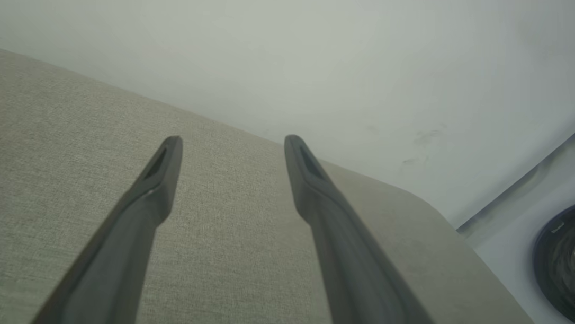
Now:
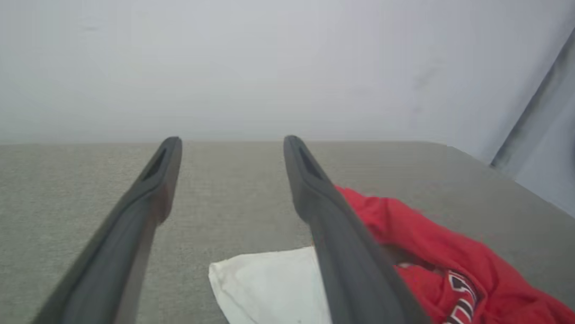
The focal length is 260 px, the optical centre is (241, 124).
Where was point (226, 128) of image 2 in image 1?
[240, 117]
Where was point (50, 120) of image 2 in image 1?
[82, 52]
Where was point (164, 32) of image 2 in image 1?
[221, 10]
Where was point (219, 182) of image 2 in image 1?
[236, 163]
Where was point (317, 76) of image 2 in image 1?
[338, 100]
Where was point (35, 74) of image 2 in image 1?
[86, 4]
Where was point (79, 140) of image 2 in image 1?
[102, 80]
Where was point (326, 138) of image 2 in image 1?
[323, 159]
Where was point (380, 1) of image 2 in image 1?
[417, 55]
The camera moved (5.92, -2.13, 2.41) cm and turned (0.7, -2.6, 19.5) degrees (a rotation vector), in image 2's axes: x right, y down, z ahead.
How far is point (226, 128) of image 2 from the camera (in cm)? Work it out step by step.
In image 1: (240, 117)
Lens distortion: small
Without the rotation = (240, 117) rotated by (-0.7, 2.6, -19.5) degrees = (250, 119)
Disparity in x = 250 - 226 = 24 px
Pixels from centre = 250 - 241 = 9 px
Depth = (focal length · move right - pixels from centre · move ahead) / disparity = (260 · 5.92 - 9 · 2.41) / 24 = (1539.2 - 21.69) / 24 = 1517.51 / 24 = 63.2 cm
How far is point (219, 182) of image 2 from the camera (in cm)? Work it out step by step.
In image 1: (236, 163)
Lens distortion: small
Without the rotation = (236, 163) rotated by (-0.7, 2.6, -19.5) degrees = (261, 164)
Disparity in x = 261 - 219 = 42 px
Pixels from centre = 261 - 241 = 20 px
Depth = (focal length · move right - pixels from centre · move ahead) / disparity = (260 · 5.92 - 20 · 2.41) / 42 = (1539.2 - 48.2) / 42 = 1491 / 42 = 35.5 cm
